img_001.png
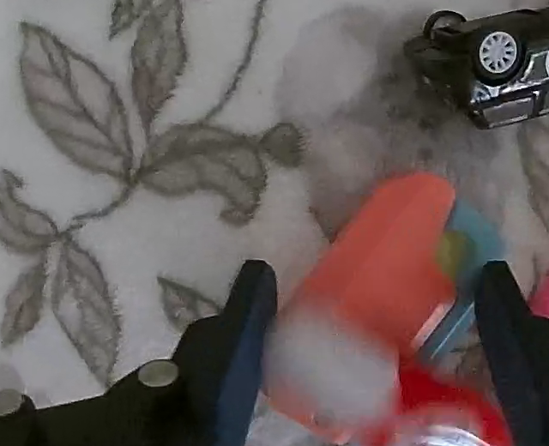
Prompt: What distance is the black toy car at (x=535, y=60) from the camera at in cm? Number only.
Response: 10.7

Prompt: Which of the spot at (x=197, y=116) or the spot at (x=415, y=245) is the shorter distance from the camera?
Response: spot at (x=415, y=245)

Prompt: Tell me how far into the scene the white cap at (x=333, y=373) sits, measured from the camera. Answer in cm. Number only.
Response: 11.0

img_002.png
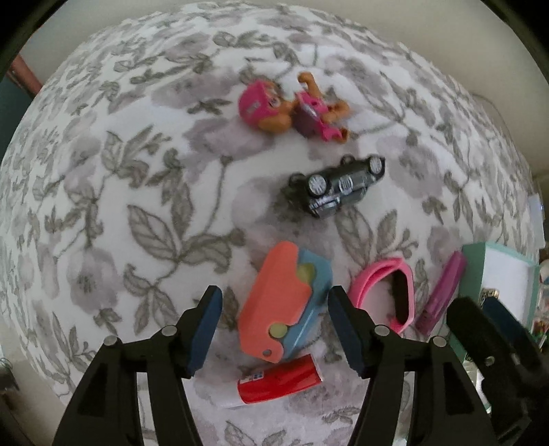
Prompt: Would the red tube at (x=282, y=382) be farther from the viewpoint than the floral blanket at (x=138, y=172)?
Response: No.

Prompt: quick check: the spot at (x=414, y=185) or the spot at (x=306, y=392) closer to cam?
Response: spot at (x=306, y=392)

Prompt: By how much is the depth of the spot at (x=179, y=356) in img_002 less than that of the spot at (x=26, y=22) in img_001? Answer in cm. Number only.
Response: 7.8

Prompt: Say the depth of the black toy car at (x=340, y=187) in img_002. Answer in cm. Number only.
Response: 11.3

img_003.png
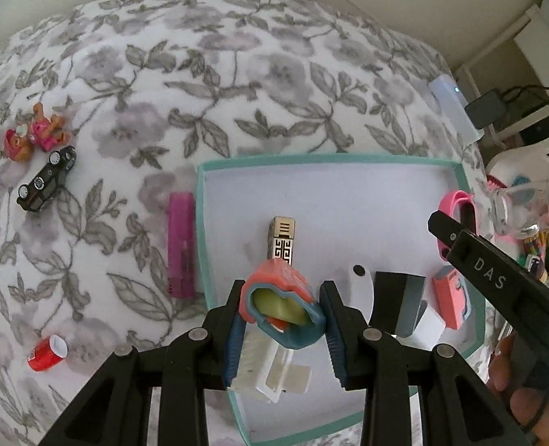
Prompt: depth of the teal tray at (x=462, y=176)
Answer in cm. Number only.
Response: 23.3

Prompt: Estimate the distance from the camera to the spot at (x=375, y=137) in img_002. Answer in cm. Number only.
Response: 14.8

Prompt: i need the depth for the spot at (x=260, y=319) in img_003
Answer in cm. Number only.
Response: 9.6

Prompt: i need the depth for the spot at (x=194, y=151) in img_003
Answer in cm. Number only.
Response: 19.8

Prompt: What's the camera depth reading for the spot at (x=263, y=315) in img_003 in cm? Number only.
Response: 9.7

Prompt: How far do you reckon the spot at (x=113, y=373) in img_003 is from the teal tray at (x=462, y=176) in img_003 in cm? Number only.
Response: 34.2

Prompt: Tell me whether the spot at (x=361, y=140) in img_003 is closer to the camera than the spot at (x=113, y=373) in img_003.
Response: No.

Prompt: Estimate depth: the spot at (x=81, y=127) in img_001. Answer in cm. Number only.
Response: 14.2

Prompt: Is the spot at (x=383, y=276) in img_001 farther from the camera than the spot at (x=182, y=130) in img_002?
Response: No.

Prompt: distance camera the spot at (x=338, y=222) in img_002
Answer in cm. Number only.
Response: 13.9

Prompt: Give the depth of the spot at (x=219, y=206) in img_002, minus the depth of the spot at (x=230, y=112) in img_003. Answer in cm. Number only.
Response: -7.3

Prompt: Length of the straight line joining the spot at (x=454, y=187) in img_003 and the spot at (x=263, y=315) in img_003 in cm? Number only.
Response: 28.2

